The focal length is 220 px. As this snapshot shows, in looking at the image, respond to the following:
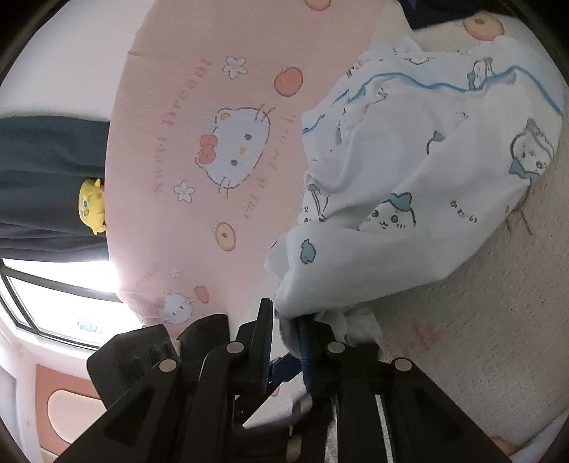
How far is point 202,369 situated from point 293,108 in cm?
38.2

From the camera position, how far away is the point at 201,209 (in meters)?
0.460

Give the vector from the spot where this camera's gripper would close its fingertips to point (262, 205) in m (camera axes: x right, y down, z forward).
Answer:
(-0.036, -0.105, 0.248)

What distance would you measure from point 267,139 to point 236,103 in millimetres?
115

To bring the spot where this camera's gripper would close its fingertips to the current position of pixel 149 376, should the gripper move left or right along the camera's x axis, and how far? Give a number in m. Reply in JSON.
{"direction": "left", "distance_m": 0.049}

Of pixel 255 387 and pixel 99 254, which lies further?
pixel 99 254

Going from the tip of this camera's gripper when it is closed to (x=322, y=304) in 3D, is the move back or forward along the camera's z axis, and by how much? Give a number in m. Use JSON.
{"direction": "back", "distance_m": 0.028}

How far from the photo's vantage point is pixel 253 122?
0.381 meters

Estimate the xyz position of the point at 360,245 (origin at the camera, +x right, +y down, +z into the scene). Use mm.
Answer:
(35, 0, 96)

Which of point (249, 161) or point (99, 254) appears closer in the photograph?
point (249, 161)

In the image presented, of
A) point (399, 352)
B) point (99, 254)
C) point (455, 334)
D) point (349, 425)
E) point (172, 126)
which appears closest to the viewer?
point (349, 425)

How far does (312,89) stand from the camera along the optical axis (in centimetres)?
28.1

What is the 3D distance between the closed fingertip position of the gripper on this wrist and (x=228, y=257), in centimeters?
35.2

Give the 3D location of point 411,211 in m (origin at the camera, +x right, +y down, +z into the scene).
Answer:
(0.066, -0.017, 0.097)

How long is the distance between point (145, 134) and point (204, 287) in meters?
0.414

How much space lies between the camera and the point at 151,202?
0.471 metres

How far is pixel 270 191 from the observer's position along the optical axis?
36.1 cm

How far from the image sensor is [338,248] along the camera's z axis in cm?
9.7

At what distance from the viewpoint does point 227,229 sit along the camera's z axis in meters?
0.453

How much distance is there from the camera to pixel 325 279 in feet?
0.322

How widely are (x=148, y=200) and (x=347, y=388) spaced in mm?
568

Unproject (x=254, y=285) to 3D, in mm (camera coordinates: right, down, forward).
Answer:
(-48, 70, 372)

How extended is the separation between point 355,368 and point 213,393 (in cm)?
4.8

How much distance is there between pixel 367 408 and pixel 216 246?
1.520 feet

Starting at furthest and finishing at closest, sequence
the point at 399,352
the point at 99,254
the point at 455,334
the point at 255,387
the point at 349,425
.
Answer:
the point at 99,254 → the point at 399,352 → the point at 455,334 → the point at 255,387 → the point at 349,425

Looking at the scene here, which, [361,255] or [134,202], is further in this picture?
[134,202]

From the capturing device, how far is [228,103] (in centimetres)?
37.5
